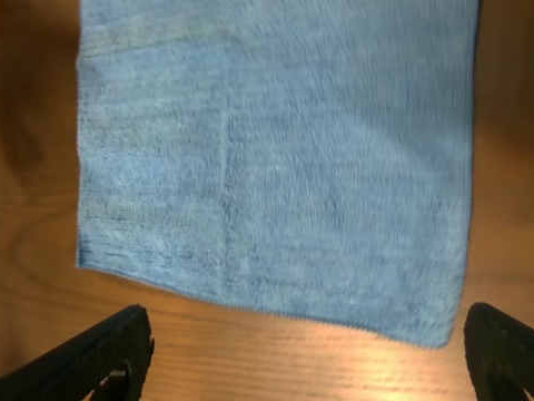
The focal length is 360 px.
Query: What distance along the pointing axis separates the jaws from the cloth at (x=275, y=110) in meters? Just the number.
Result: 0.156
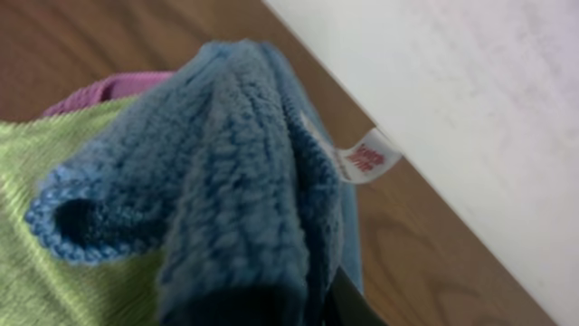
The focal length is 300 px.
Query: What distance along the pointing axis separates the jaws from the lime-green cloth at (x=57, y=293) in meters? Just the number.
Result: 0.024
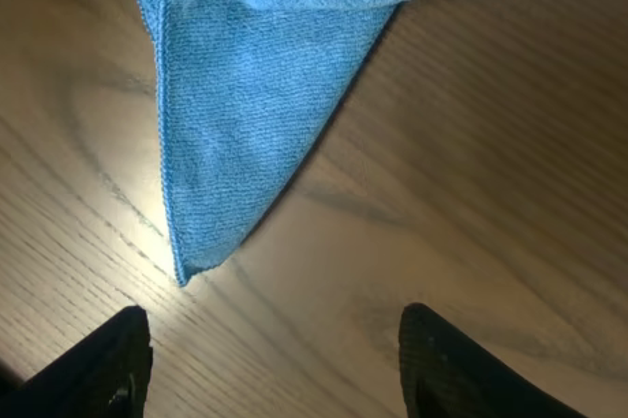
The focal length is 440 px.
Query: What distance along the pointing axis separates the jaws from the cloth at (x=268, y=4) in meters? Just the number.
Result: 0.111
